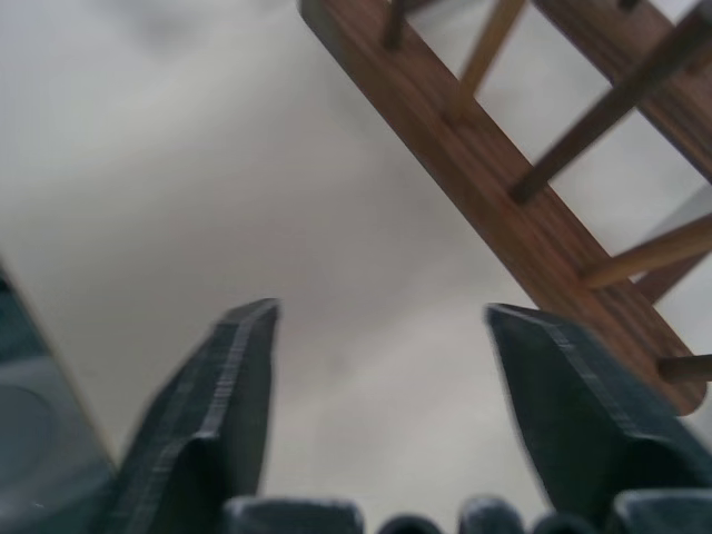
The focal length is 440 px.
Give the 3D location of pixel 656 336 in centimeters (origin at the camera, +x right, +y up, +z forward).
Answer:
(11.3, -2.6, 16.0)

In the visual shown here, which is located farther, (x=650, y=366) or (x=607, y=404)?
(x=650, y=366)

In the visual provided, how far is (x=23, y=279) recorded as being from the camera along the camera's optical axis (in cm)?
14.7

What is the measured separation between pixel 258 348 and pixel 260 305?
0.053 feet

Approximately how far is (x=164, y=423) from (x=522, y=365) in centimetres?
6.6

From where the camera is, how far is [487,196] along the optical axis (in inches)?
6.55

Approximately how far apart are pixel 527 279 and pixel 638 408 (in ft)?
0.371

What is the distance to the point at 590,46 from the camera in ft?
0.629

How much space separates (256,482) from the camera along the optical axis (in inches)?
2.96

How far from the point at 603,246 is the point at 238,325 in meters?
0.163

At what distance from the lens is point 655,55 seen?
0.332 feet

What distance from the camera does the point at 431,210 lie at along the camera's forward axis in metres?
0.176

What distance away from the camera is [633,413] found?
0.061m

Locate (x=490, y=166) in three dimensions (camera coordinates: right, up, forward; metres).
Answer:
(0.054, 0.039, 0.169)

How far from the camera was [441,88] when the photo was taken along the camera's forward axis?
0.572 ft

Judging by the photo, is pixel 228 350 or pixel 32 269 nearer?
pixel 228 350

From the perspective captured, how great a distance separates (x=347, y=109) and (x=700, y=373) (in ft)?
0.532

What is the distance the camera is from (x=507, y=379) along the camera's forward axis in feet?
0.312

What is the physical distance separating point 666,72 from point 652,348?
0.332 ft

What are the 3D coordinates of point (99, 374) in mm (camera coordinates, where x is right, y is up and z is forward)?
(-80, -35, 140)

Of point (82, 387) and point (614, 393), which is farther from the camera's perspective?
point (82, 387)
